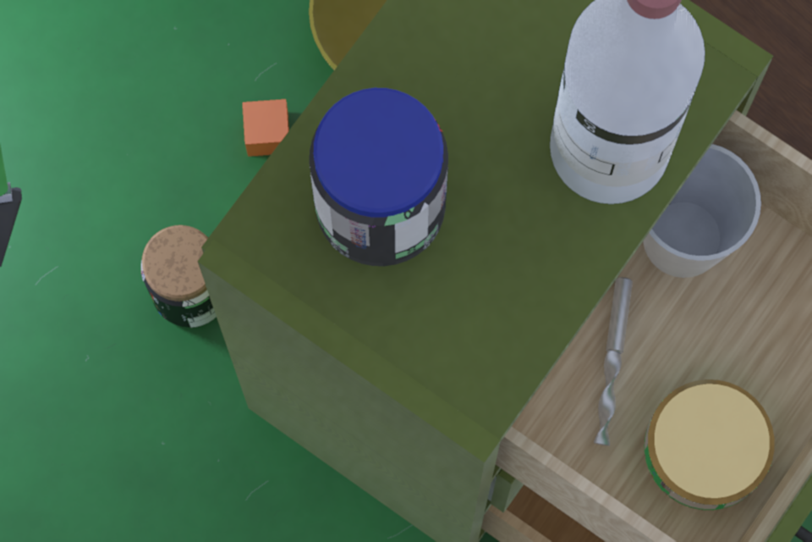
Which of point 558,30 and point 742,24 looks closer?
point 558,30

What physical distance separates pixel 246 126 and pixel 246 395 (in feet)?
0.777

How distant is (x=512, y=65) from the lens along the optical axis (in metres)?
1.575

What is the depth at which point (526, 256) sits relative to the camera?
5.073 ft

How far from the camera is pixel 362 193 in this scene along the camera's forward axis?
1425mm

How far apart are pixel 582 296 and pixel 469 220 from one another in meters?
0.085

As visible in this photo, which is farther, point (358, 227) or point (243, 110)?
point (243, 110)

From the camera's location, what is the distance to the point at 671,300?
1.706 m

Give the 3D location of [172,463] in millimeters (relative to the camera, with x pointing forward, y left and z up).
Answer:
(2035, 192, -159)

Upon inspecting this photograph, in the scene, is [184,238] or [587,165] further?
[184,238]

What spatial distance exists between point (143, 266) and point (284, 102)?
20.2 cm

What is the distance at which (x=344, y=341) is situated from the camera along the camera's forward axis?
153.3cm

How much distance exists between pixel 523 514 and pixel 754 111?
100.1 centimetres

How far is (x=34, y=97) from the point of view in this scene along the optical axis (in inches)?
83.00

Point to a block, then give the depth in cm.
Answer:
[265, 125], 206.4 cm

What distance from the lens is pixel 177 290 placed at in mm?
1960

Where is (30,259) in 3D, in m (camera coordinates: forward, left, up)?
(2.075, 0.316, 0.010)

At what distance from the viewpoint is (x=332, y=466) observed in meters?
2.023

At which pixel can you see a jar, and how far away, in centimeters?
(178, 276), 196.3 centimeters
